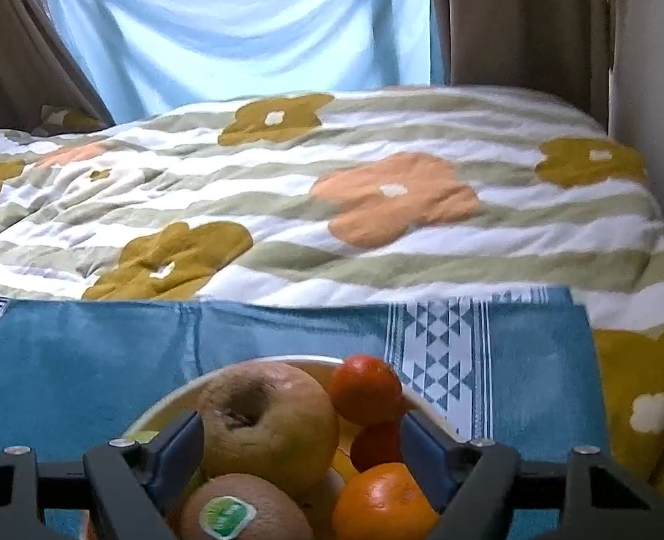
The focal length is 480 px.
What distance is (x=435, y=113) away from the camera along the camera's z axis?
1.04 metres

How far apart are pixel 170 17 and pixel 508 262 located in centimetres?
138.6

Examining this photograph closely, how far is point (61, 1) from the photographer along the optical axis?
136.2 cm

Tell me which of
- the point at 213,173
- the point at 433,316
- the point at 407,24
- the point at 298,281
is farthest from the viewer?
the point at 407,24

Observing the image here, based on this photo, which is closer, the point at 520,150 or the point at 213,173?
the point at 520,150

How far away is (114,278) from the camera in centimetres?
78.3

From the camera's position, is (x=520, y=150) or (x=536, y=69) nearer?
(x=520, y=150)

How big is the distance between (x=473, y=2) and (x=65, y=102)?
4.825 feet

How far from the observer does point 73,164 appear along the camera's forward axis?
1.12m

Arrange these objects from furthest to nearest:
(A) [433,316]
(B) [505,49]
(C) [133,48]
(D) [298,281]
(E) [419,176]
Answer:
(C) [133,48], (B) [505,49], (E) [419,176], (D) [298,281], (A) [433,316]

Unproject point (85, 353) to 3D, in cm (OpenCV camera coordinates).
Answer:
(-20.3, 6.7, 35.6)

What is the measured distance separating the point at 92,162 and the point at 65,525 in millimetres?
1110

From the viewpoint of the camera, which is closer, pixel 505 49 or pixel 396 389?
pixel 396 389

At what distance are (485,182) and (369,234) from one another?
24.8 cm

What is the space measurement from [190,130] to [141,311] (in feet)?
3.10

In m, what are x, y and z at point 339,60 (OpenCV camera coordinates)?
(0.031, -0.685, 1.469)

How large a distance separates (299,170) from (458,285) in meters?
0.44

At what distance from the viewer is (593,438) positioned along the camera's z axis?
0.23m

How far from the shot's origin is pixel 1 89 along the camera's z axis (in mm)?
1461

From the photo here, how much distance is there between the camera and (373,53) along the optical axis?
1.44m

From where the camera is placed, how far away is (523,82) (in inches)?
49.27

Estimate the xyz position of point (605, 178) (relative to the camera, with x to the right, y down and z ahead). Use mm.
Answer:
(484, -169, 743)

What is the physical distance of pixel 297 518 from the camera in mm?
169
